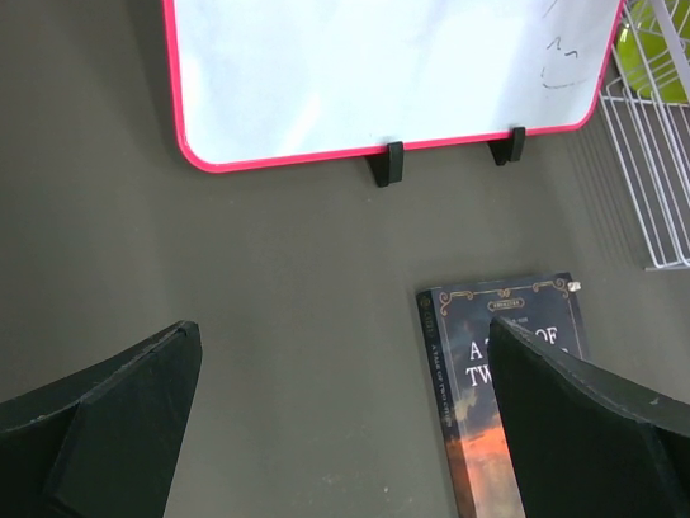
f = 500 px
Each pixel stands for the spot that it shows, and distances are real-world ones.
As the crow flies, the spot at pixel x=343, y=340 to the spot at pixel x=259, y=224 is 10.0 cm.
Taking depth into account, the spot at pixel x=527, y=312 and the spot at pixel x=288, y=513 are 24.1 cm apart.
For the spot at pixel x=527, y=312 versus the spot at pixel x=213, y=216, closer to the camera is the spot at pixel x=213, y=216.
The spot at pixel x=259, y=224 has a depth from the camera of 34.4 cm.
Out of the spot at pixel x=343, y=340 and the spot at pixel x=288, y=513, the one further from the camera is the spot at pixel x=343, y=340.
